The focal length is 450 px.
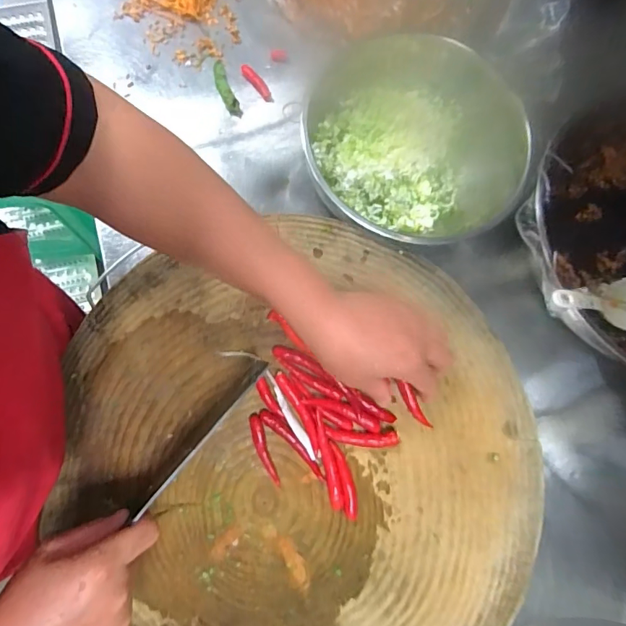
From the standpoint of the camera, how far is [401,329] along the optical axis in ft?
1.241

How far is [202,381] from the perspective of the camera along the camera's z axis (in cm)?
43.1

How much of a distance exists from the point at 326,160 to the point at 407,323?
0.255m

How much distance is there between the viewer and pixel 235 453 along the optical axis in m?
0.426

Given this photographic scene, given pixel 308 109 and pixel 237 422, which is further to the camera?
pixel 308 109

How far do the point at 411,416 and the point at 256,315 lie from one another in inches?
6.93

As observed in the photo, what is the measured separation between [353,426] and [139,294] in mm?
241

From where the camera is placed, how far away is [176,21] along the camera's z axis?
0.558 metres

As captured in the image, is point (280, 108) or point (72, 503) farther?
point (280, 108)

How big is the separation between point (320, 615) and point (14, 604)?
10.14 inches

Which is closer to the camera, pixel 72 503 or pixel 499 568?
pixel 72 503

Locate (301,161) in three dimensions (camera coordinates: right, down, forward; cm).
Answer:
(-1.8, -19.1, 56.1)

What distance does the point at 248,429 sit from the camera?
0.432 metres

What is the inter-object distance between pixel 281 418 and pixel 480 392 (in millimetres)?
195

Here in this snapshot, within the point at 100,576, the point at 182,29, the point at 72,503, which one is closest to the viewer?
the point at 100,576

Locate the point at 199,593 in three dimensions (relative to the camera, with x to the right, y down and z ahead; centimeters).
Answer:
(-10.2, 24.3, 39.7)

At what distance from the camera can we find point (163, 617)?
390 mm

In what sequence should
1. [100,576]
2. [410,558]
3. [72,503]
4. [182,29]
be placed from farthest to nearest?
1. [182,29]
2. [410,558]
3. [72,503]
4. [100,576]

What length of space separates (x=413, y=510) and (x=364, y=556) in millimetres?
61

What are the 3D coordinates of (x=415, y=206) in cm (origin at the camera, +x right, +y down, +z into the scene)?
(11.6, -12.9, 56.0)

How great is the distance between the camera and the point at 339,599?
0.426 m

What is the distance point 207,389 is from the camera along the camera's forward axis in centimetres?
43.1

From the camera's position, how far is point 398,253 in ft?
1.572
